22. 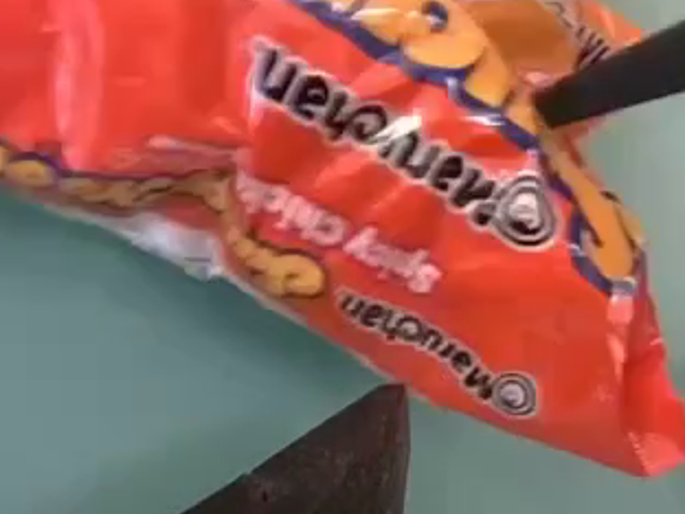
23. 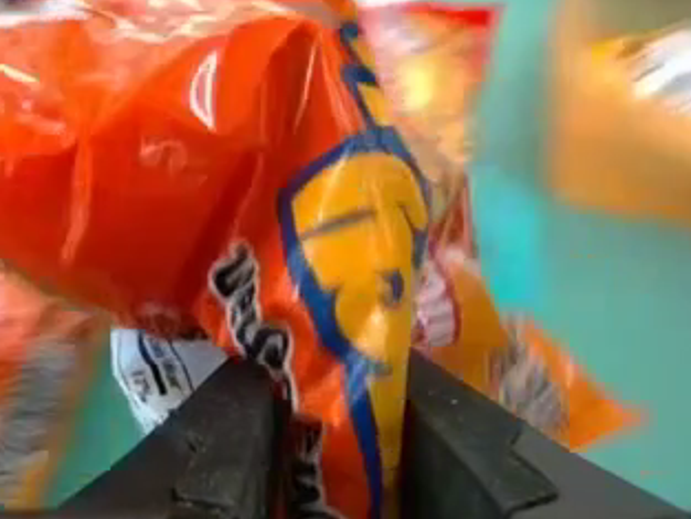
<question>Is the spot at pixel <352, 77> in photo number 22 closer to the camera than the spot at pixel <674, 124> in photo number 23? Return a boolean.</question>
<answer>true</answer>
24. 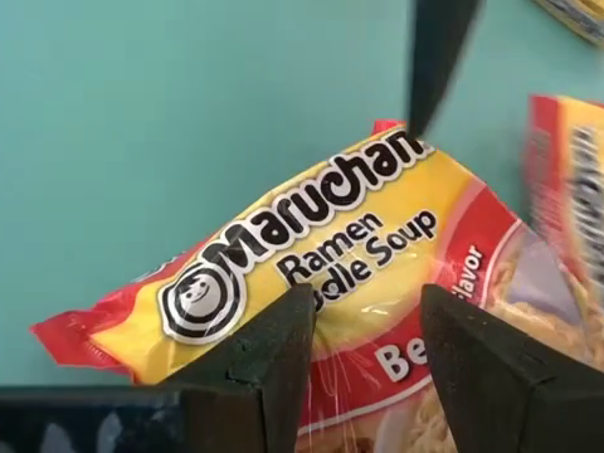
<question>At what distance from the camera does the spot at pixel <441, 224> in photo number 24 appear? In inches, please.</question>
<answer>4.6</answer>
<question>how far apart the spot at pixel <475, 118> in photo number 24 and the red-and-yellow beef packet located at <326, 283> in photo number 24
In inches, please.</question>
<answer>4.6</answer>
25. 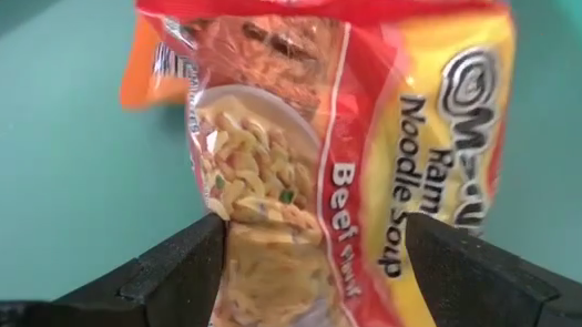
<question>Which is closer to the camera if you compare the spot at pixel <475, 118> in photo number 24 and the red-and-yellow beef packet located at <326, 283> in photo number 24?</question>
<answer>red-and-yellow beef packet located at <326, 283> in photo number 24</answer>
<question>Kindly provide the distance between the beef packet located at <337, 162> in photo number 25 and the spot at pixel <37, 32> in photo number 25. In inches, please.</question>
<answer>6.6</answer>
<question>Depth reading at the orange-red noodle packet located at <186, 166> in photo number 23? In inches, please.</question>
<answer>3.4</answer>
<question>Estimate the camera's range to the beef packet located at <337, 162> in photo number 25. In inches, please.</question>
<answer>4.5</answer>
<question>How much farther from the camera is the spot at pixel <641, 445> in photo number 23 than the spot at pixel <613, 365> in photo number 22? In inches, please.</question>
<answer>6.8</answer>
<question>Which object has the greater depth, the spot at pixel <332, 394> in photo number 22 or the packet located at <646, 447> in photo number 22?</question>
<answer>spot at pixel <332, 394> in photo number 22</answer>
